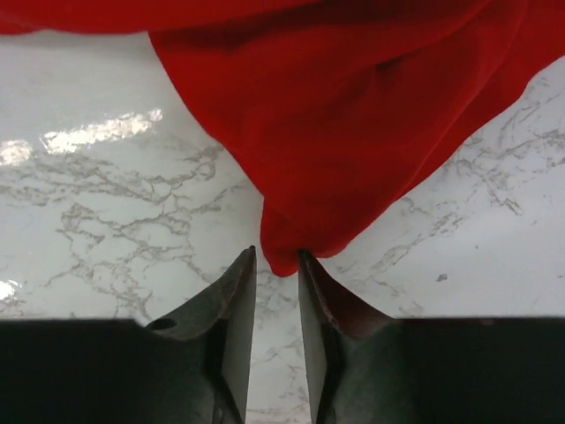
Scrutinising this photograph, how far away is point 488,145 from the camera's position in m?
0.17

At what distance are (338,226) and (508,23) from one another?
9.1cm

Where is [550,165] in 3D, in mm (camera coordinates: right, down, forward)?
(144, -25, 182)

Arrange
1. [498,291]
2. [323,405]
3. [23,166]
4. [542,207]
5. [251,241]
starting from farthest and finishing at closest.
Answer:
1. [498,291]
2. [542,207]
3. [251,241]
4. [23,166]
5. [323,405]

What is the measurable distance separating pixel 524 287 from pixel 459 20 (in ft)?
0.63

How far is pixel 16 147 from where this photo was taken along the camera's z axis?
0.13m

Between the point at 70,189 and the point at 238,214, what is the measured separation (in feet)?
0.23

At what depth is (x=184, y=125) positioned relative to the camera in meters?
0.14

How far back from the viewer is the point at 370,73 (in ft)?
0.38

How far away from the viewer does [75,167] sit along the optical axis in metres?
0.14

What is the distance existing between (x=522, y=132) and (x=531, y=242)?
7.7 centimetres

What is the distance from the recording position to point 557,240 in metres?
0.21

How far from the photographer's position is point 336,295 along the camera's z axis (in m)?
0.10

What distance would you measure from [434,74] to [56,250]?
167 mm

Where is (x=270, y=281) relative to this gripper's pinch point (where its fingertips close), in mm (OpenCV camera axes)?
(-4, 15, 32)

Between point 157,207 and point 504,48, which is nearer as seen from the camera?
point 504,48

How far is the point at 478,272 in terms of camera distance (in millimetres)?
210

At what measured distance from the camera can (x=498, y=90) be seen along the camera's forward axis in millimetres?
140

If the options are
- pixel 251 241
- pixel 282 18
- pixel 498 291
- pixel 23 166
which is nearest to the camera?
pixel 282 18

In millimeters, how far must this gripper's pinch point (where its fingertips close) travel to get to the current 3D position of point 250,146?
52

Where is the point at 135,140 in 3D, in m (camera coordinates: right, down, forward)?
(-0.057, -0.029, 0.135)

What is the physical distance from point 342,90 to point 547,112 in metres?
0.12

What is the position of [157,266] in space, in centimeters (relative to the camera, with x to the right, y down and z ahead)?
(-5.9, 2.5, 16.4)

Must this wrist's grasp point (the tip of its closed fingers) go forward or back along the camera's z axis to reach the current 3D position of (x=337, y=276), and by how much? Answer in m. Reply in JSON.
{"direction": "forward", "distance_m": 0.040}

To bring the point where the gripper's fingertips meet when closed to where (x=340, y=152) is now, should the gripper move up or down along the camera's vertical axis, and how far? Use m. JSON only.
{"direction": "up", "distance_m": 0.043}

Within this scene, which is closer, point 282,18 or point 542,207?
point 282,18

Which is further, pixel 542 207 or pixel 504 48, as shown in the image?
pixel 542 207
